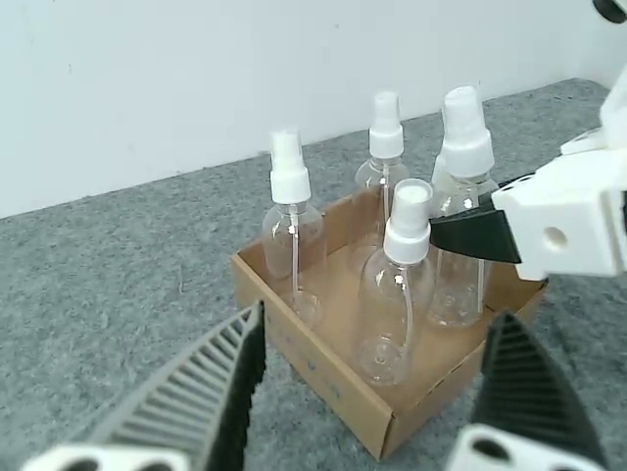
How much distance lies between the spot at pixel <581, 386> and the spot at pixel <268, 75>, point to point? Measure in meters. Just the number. 0.466
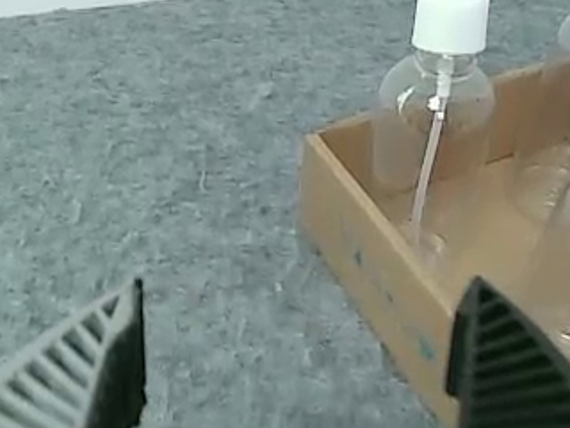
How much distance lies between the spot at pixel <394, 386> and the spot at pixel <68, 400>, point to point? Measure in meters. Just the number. 0.194
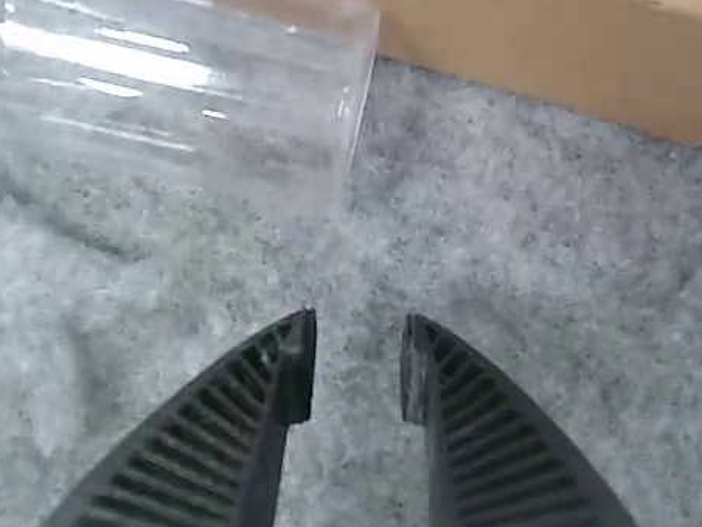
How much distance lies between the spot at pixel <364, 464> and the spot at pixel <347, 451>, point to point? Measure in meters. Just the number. 0.004
